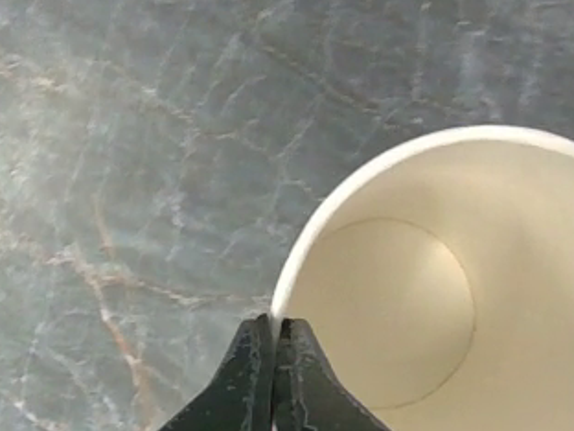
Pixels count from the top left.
In camera coordinates, the point at (493, 293) has a depth of 0.200 m.
The point at (118, 96) appears at a camera distance of 0.263 m.
The depth of the point at (254, 107) is 0.262 m.
The point at (243, 170) appears at a camera distance of 0.264 m.
Going straight from the point at (271, 85) to the point at (493, 293) covers 0.104 m.
Given the point at (335, 59) and the point at (508, 389), the farther one from the lens is the point at (335, 59).
